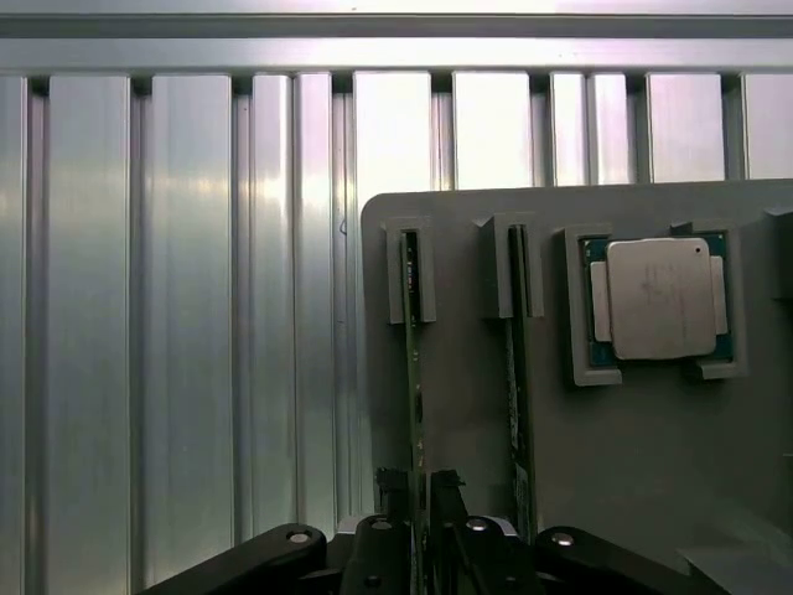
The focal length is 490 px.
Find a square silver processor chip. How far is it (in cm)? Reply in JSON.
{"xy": [657, 298], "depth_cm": 17.2}
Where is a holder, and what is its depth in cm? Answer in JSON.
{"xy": [644, 459], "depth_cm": 18.3}
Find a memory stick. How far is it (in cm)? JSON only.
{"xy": [416, 360], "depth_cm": 17.6}
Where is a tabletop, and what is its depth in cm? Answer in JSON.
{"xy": [149, 310], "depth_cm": 18.7}
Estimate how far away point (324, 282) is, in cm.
19.0
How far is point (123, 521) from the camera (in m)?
0.183
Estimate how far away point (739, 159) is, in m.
0.198
